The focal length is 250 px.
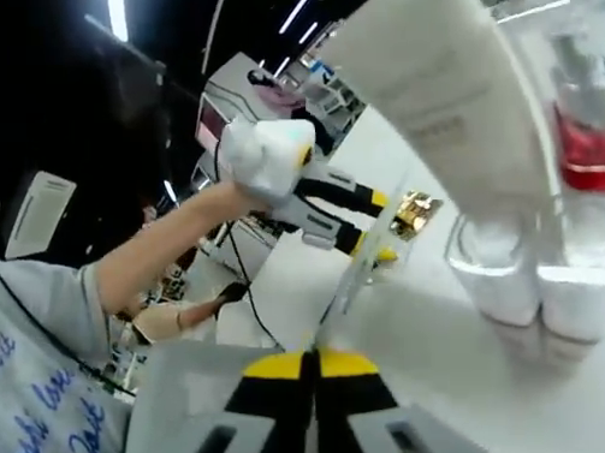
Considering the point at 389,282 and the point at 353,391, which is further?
the point at 389,282

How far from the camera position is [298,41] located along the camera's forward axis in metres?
4.28

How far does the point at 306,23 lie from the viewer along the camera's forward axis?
3.99 m

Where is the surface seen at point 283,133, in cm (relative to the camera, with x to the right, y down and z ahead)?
(-1.7, -7.9, 20.6)

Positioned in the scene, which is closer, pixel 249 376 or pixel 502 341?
pixel 249 376

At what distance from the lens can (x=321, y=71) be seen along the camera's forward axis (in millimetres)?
3022

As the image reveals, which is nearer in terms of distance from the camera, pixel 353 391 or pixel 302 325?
pixel 353 391

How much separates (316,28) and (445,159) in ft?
18.64

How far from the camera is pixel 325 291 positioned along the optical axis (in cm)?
32.3

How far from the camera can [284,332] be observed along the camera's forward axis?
339 millimetres

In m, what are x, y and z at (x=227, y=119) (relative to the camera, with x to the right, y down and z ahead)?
(-0.188, -0.268, 0.574)

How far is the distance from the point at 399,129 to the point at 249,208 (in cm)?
21.3

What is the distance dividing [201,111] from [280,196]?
1.823ft

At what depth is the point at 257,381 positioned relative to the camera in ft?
0.25

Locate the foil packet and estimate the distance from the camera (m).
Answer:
[415, 213], 0.268 m

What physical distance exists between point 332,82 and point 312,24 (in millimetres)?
2456

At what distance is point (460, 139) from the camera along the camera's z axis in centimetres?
6.7

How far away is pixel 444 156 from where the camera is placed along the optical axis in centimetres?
7.8

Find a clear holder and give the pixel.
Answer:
(526, 250)
